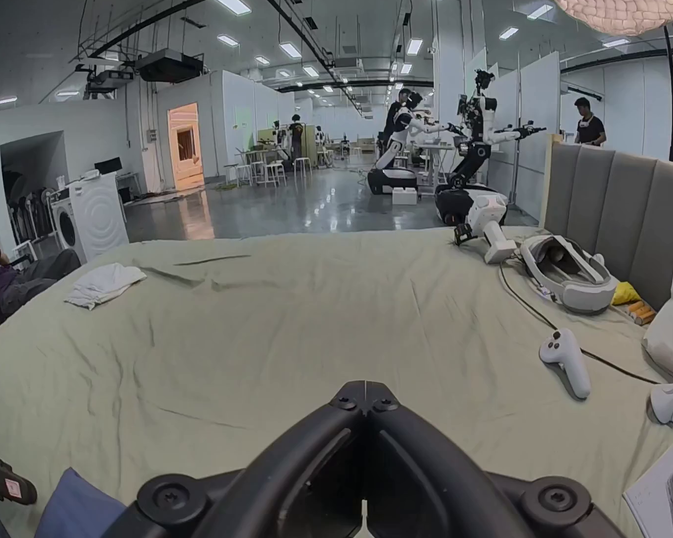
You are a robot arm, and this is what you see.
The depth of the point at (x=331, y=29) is 5377 millimeters.
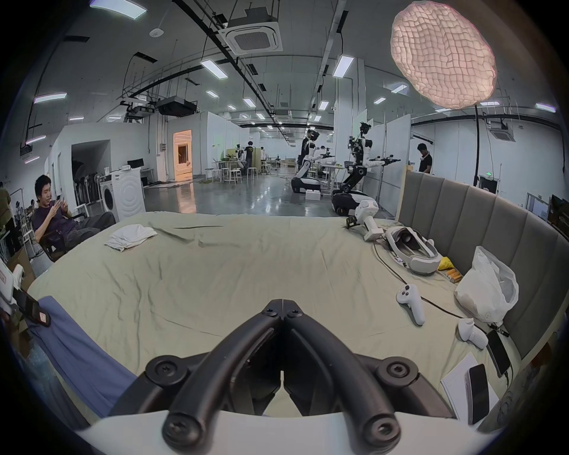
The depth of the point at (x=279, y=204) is 3033 millimeters.
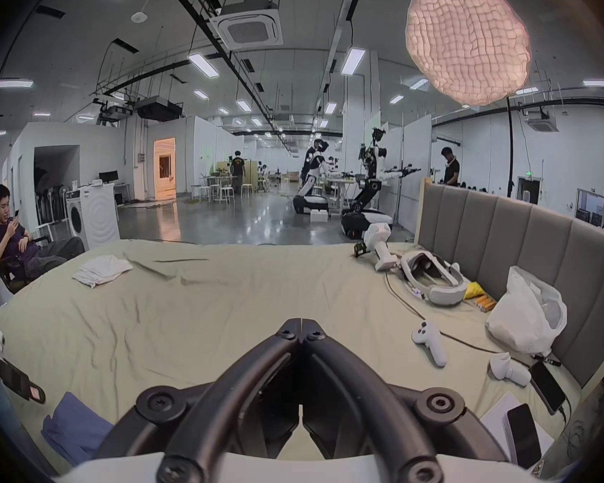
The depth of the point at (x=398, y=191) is 3279 millimeters.
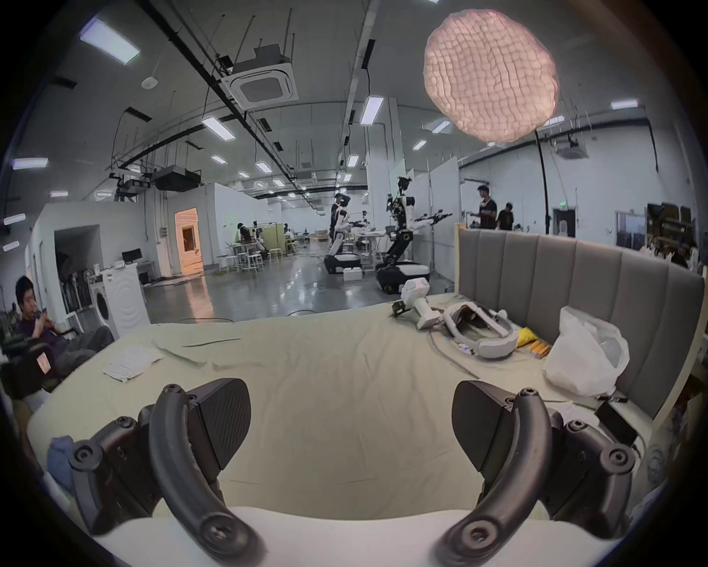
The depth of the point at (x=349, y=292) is 2886 millimeters.
